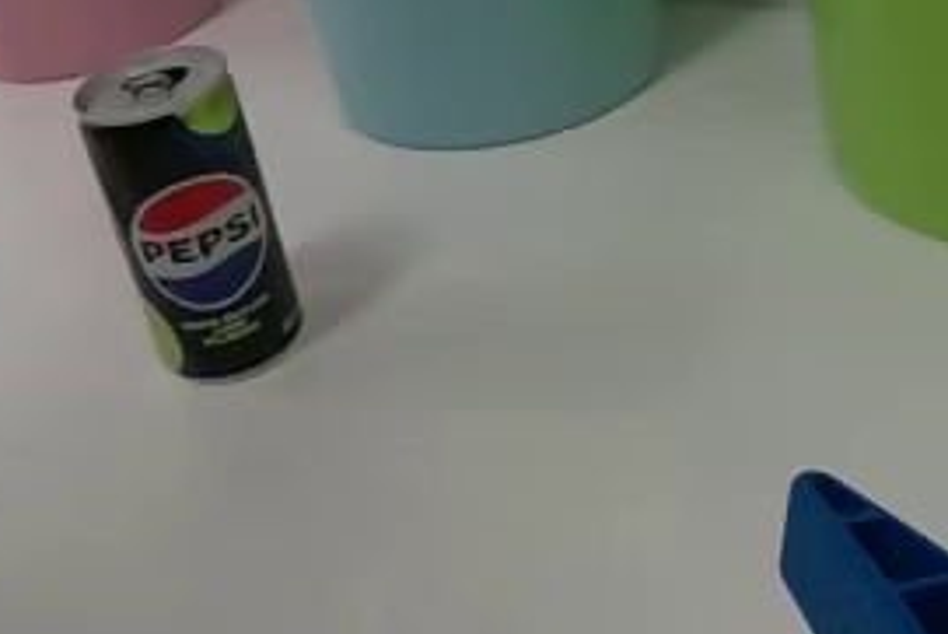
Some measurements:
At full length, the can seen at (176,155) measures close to 113 millimeters.
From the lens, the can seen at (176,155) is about 429 millimeters away.
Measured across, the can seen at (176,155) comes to 49 millimeters.
